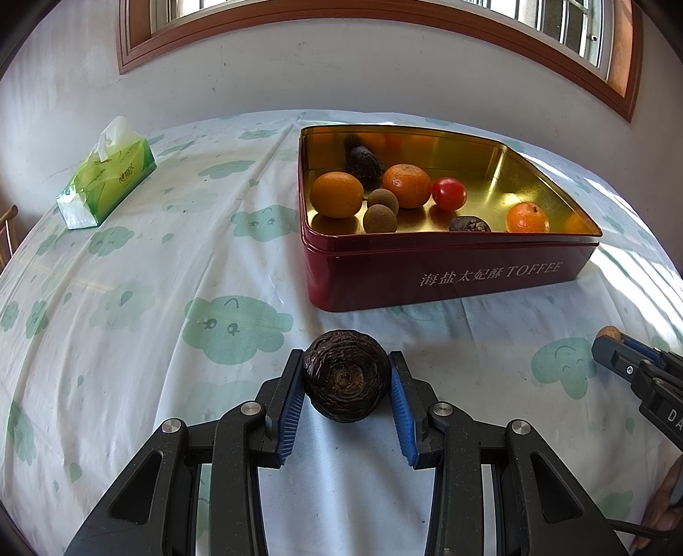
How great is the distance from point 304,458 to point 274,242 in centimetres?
14.0

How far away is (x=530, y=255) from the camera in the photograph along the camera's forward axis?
0.447ft

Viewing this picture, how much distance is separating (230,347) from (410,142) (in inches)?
9.78

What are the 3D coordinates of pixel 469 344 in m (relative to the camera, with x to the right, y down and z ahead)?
(0.071, 0.036, 0.134)

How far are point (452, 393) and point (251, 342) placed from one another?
106 millimetres

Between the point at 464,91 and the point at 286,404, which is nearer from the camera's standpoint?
the point at 286,404

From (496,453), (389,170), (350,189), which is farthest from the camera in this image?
(389,170)

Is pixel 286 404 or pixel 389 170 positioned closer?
pixel 286 404

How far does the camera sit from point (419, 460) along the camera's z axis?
0.06m

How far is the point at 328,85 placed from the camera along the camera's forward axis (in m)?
0.51

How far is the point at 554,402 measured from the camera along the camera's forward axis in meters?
0.11

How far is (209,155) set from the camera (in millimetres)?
311

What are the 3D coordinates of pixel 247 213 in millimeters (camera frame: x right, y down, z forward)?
(-78, -54, 211)

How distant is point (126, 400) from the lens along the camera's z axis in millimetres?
102

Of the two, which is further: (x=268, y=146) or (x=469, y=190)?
(x=268, y=146)

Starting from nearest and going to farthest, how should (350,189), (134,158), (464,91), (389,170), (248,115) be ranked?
1. (350,189)
2. (389,170)
3. (134,158)
4. (248,115)
5. (464,91)

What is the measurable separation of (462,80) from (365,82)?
228 millimetres

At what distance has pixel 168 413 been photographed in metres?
0.10

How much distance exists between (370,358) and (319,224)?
0.12 metres

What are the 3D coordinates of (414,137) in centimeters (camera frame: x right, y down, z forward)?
(7.4, -14.5, 24.3)

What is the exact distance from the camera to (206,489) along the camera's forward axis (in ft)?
0.26

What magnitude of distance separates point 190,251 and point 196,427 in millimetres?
147

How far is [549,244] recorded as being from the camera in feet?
0.43
